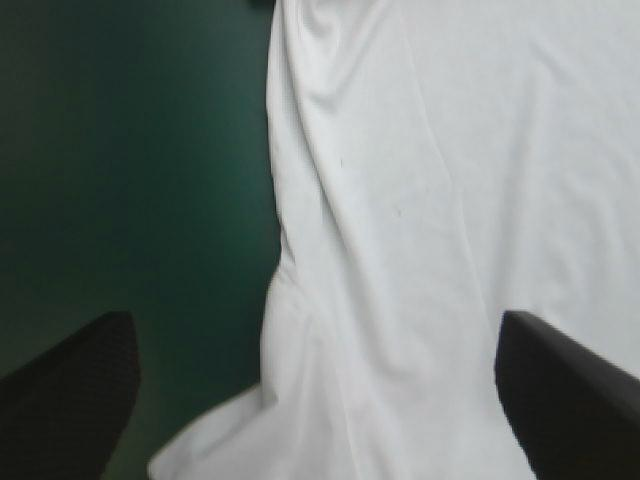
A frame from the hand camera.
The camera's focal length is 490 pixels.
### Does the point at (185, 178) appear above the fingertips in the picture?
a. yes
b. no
a

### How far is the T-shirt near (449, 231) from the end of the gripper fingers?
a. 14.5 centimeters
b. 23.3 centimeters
b

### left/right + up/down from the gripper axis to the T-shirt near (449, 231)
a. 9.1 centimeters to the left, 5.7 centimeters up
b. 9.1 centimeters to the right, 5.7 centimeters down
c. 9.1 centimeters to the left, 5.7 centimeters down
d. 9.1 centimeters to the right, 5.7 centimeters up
b

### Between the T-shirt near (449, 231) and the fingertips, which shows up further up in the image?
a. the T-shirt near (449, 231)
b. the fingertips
a

